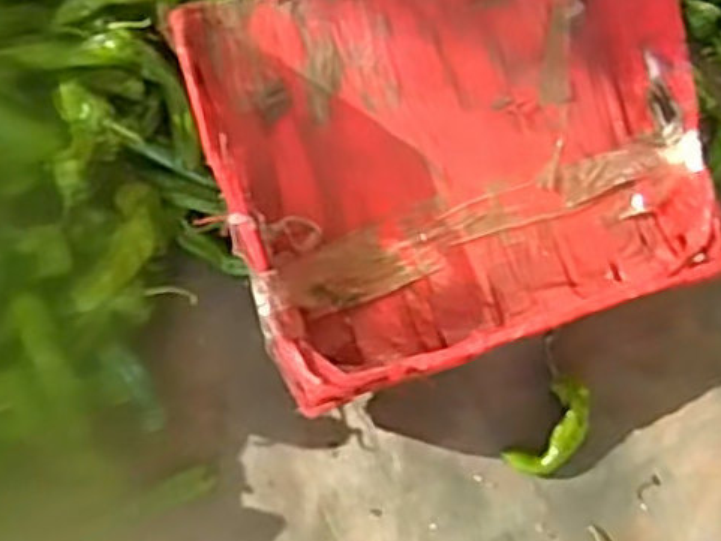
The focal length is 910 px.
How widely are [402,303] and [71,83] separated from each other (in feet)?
1.459

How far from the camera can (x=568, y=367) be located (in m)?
1.115

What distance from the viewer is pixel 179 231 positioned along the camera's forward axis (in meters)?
1.102

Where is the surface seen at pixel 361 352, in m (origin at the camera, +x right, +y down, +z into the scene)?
(0.006, 0.092, 1.085)

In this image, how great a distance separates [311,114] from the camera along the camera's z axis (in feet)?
3.529

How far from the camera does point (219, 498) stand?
44.34 inches

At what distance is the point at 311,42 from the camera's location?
1.075 metres

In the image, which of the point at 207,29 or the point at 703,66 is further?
the point at 703,66

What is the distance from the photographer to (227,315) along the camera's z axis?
112.2cm

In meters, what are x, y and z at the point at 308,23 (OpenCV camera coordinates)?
(-0.061, -0.296, 1.072)

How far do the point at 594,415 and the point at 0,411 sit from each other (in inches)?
26.61

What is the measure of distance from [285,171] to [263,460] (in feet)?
1.122

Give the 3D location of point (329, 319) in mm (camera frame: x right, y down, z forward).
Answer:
(-32, 53, 1076)

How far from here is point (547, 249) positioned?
3.719ft

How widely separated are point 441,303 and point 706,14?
523 millimetres

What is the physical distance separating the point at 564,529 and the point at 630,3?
0.630 meters

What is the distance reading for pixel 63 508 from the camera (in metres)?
1.108

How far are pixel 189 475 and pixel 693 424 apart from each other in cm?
59.8

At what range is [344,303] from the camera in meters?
1.082
